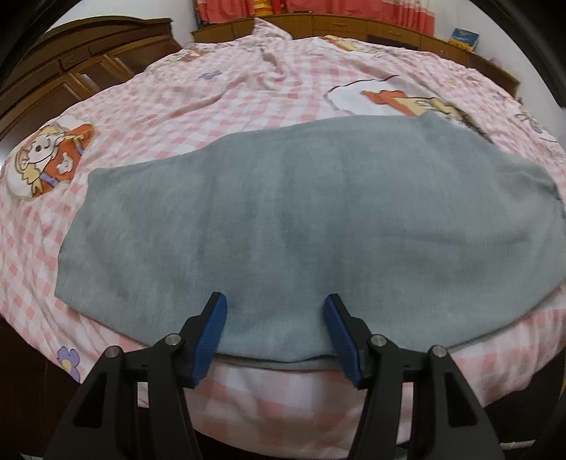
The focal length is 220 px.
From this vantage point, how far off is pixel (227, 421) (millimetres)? It's about 97 mm away.
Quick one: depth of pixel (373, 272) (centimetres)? About 11.3 cm.
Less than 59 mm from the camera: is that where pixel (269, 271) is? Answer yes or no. No
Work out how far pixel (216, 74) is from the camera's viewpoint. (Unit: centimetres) The depth is 34.8 cm.
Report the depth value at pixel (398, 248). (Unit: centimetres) That's 11.3 cm.
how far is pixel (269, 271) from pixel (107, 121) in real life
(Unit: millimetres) My estimate is 481 mm.
